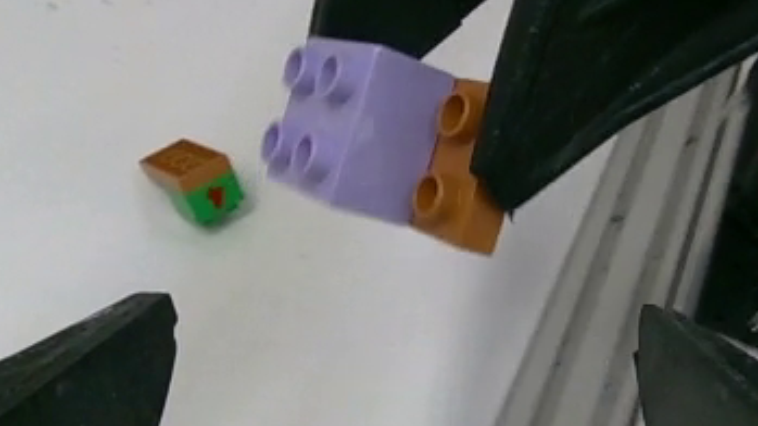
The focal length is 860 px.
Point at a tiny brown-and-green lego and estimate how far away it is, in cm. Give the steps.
Location: (196, 181)
Edges: (171, 203), (224, 154)
Size in pixels = √((224 - 171)² + (203 - 154)²) = 72 px
Real size ≈ 4.1 cm
Distance from the camera = focal length · real size / size in pixels = 860 · 4.1 / 72 = 49.0 cm
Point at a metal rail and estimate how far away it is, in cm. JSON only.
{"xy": [554, 414], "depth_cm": 44.9}
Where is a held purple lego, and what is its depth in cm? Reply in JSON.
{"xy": [361, 131], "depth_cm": 16.1}
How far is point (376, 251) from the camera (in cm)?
49.3
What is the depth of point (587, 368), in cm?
46.8
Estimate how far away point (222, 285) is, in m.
0.469
